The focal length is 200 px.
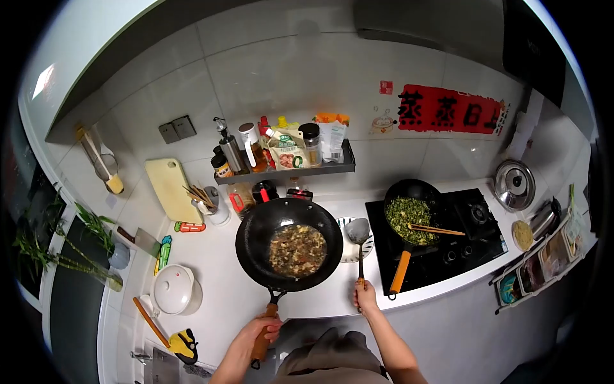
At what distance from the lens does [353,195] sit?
1.034 m

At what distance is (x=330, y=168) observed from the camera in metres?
0.723

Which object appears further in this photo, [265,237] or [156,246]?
[156,246]

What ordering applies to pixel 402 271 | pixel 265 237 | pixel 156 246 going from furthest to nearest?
1. pixel 156 246
2. pixel 265 237
3. pixel 402 271

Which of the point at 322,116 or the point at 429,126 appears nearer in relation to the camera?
the point at 322,116

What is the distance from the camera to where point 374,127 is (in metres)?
0.664

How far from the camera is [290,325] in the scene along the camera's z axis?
1.031 meters

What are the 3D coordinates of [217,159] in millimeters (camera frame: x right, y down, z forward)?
(-298, -103, 639)

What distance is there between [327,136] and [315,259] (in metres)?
0.399

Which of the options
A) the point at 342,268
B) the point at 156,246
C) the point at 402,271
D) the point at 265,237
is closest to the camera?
the point at 402,271

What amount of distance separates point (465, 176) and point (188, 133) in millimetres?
1488

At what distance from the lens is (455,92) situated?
53.2 cm

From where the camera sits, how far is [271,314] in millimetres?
405

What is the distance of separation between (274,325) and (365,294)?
274mm

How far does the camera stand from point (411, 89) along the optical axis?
0.544 metres

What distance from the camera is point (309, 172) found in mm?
763

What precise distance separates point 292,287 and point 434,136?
777 mm

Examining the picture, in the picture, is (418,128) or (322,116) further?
(418,128)

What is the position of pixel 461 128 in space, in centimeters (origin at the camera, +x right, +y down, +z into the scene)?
(69.2, -26.4, 62.2)

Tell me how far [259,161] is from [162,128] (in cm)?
44.2

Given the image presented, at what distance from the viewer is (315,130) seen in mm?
574

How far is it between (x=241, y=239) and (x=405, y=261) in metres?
0.510

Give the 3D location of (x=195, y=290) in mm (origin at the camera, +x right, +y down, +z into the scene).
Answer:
(-421, 399, 613)
